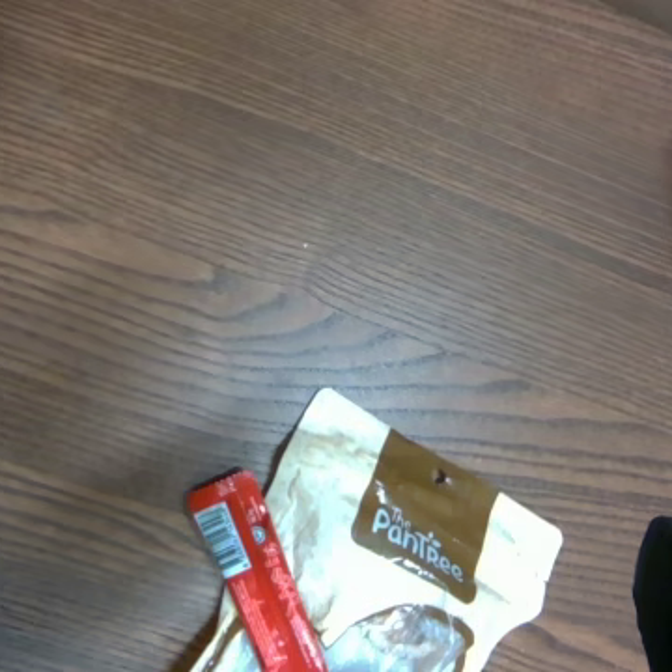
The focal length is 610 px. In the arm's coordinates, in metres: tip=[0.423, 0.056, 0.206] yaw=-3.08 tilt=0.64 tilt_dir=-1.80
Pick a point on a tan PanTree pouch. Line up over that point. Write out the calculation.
Tan PanTree pouch: pixel (420, 553)
Spot straight below the gripper: (209, 470)
Gap right in the image ≈ 0.100 m
Gap up in the image ≈ -0.037 m
Image right, in the arm's axes = (cos(yaw), sin(yaw)) = (cos(-3.08), sin(-3.08)) = (-0.998, -0.062)
Image up, in the arm's axes = (-sin(yaw), cos(yaw)) = (0.062, -0.998)
Move = gap right · image right + gap up · image up = 0.100 · (-0.998, -0.062) + (-0.037) · (0.062, -0.998) = (-0.102, 0.031) m
Goal = tip + move = (0.423, 0.056) + (-0.102, 0.031) = (0.321, 0.087) m
Length of the move = √((-0.102)² + 0.031²) = 0.107 m
Lined up before moving (within 0.02 m)? 0.107 ≥ 0.02, so no
